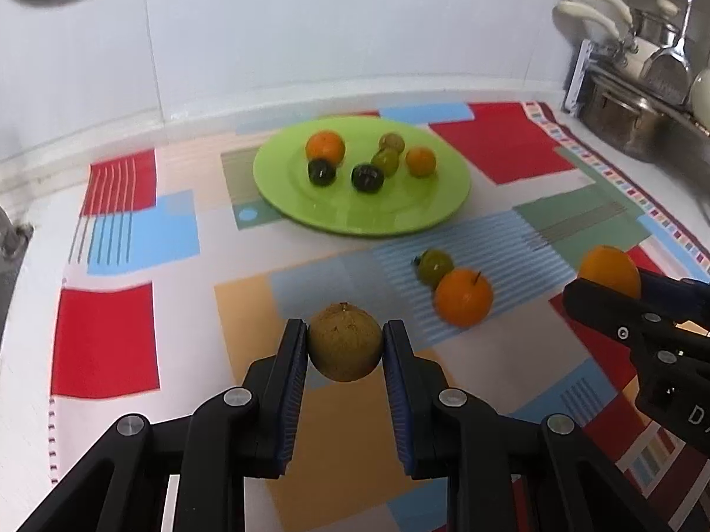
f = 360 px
**In a depth map coloured red for near and blue for far, would the tan round fruit @ <343, 331> be redder than the green fruit @ <435, 262>?
A: yes
B: no**
A

**In a depth map from this camera where larger values mean farther, would the green fruit @ <435, 262> have a larger value than the tan round fruit @ <343, 331>?
A: yes
B: no**
A

